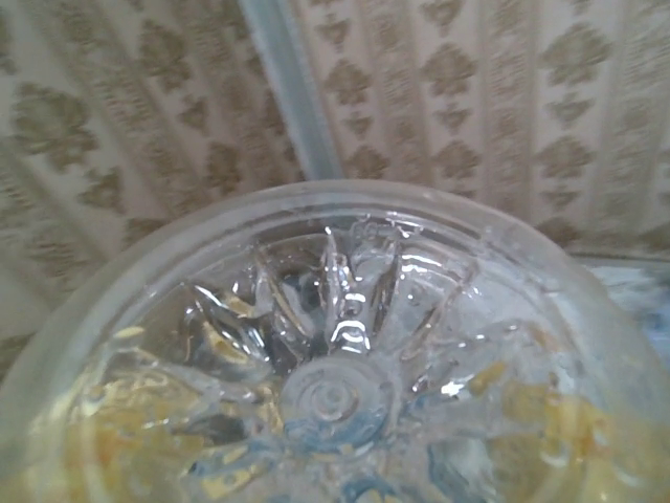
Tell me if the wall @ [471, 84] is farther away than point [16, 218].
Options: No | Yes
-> Yes
